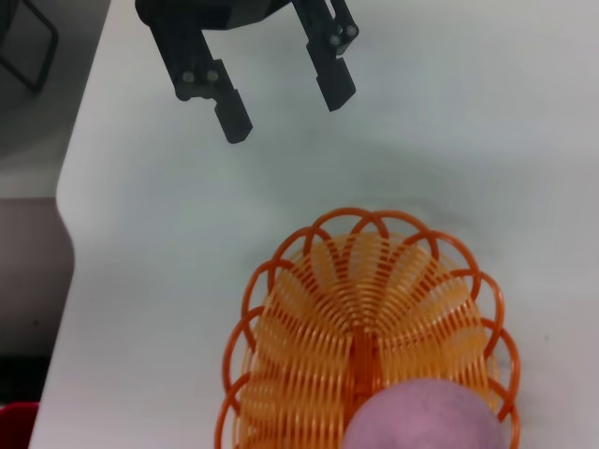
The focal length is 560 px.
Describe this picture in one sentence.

A dark two-fingered gripper reaches in from the top over a white surface, where an orange woven basket holds a rounded pinkish-purple object.

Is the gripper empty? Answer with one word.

Yes

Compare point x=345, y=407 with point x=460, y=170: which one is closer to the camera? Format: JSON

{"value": "point x=345, y=407"}

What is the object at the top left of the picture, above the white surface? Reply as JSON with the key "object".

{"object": "black gripper"}

